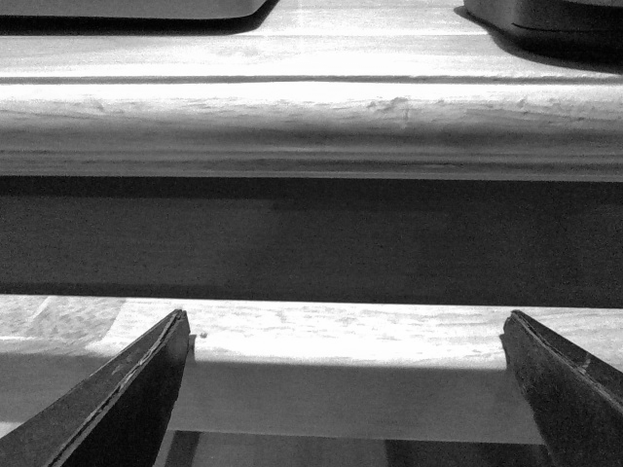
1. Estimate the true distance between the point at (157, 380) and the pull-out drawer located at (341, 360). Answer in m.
It's about 0.045 meters.
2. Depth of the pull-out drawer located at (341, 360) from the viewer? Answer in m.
Around 0.102 meters.
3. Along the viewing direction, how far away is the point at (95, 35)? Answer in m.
I'd say 0.152 meters.
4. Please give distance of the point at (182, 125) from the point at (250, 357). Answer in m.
Roughly 0.062 meters in a straight line.
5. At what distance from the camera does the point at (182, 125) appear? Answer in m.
About 0.094 meters from the camera.
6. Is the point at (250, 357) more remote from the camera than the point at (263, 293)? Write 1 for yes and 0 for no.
0
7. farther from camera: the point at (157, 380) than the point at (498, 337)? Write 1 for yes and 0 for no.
0
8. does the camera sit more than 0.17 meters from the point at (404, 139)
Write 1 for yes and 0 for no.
0
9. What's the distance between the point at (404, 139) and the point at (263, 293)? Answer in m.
That's roughly 0.074 meters.
